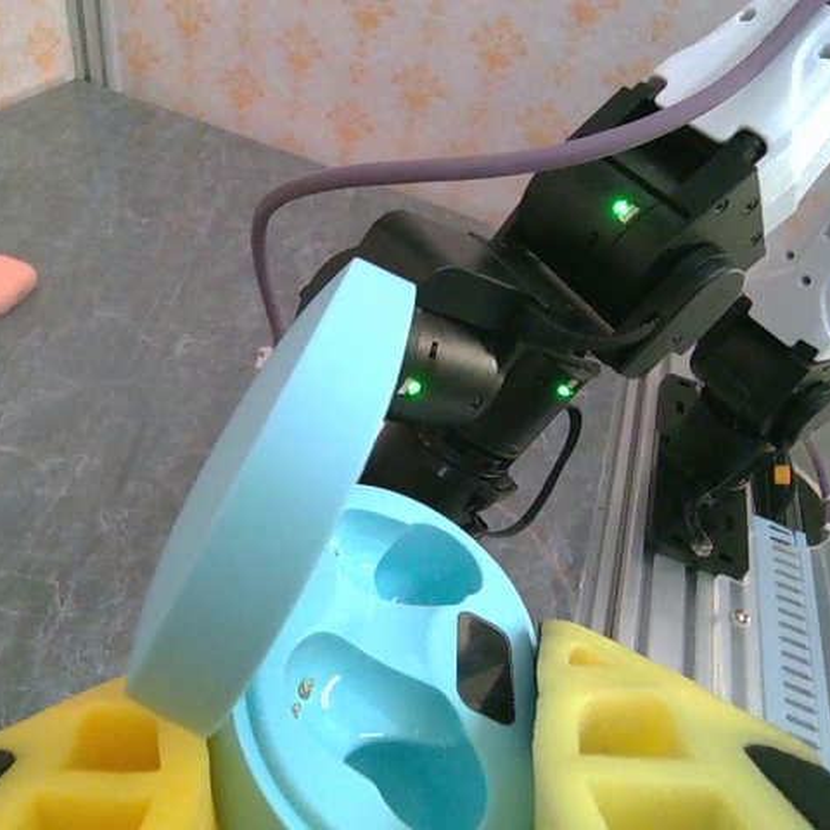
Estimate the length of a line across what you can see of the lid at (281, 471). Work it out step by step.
Physical size ≈ 5.3 cm
Edges: (161, 712), (382, 270)
Apparent size = √((382 − 161)² + (712 − 270)²) = 494 px
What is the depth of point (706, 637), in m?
0.426
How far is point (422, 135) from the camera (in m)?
0.764
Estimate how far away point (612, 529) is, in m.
0.473
